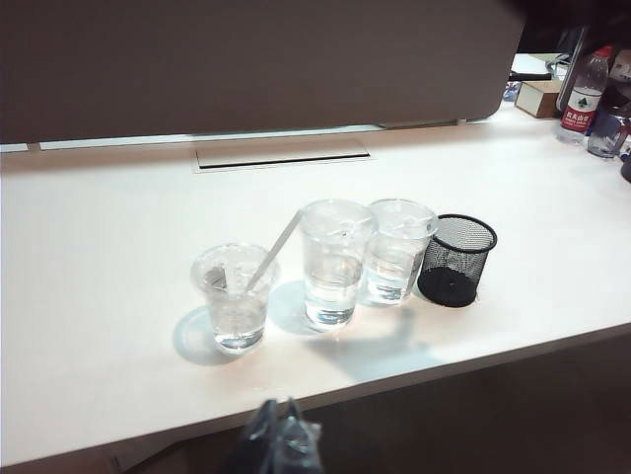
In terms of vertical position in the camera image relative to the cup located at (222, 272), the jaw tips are further down.
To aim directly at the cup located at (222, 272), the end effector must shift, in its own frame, down.
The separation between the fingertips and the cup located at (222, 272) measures 42.9 cm.
